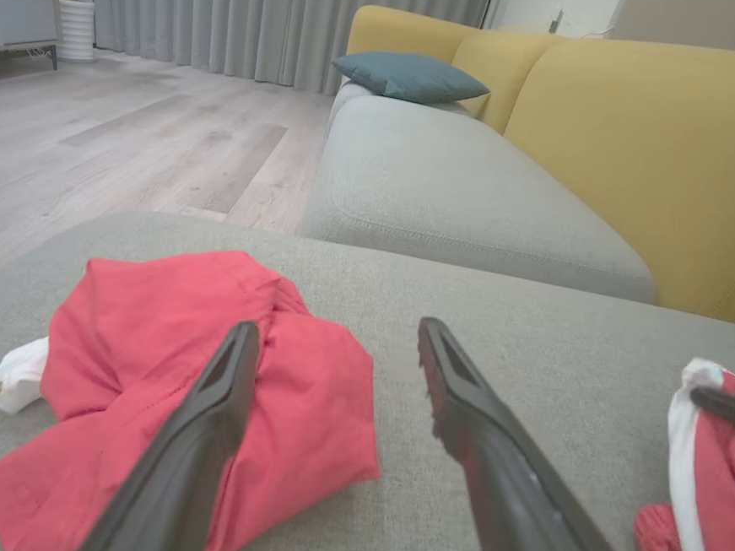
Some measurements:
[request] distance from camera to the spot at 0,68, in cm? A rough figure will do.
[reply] That's 213 centimetres.
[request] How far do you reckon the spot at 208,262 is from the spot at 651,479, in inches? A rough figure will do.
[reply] Straight line: 11 inches.
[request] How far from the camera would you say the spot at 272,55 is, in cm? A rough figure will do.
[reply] Close to 334 centimetres.
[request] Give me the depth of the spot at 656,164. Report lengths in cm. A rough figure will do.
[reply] Somewhere near 79 centimetres.
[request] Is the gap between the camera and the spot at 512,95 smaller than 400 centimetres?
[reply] Yep
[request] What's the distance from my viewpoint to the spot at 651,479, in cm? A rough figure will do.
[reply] Approximately 24 centimetres.
